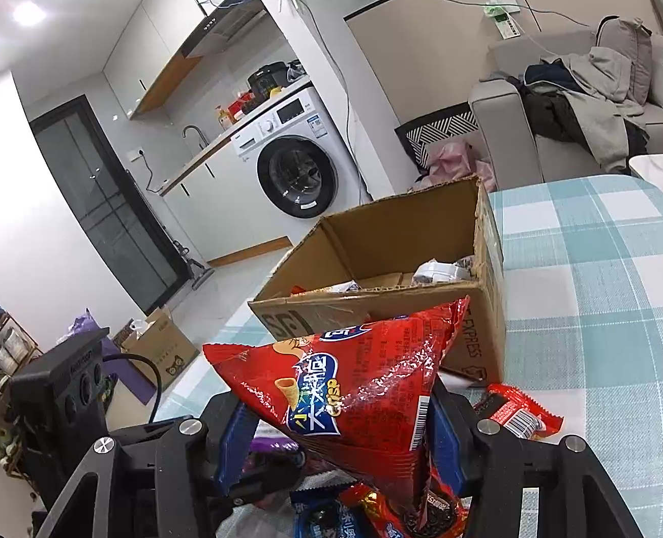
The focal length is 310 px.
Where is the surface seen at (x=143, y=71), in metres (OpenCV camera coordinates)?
(-1.838, -1.965, 2.181)

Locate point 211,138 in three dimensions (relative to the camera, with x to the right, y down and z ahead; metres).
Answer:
(-1.279, -1.408, 2.951)

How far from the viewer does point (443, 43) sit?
1.767 metres

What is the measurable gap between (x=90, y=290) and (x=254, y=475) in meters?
2.107

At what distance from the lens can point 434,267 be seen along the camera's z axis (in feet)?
0.898

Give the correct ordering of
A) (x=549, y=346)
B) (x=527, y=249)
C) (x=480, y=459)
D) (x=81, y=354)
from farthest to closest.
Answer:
(x=527, y=249), (x=549, y=346), (x=81, y=354), (x=480, y=459)

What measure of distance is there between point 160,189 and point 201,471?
338.4 cm

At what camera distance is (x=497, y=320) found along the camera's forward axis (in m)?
0.191

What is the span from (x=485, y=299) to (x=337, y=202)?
1.831 m

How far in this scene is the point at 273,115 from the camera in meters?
1.703

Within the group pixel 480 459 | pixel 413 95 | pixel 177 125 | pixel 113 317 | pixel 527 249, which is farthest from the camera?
pixel 177 125

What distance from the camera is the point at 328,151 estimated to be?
5.702ft

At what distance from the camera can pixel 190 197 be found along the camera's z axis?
2.694 m

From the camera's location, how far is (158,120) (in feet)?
9.484

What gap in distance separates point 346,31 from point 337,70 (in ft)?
2.518

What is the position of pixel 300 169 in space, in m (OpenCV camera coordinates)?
(-0.208, -0.662, 1.992)

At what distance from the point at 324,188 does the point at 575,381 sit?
177.5 centimetres

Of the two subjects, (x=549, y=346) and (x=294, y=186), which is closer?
(x=549, y=346)

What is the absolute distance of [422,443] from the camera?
8.3cm

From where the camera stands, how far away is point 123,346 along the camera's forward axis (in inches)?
56.68

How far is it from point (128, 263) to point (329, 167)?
2.188 meters

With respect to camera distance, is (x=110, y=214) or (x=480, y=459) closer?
(x=480, y=459)

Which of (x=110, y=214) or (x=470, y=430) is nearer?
(x=470, y=430)
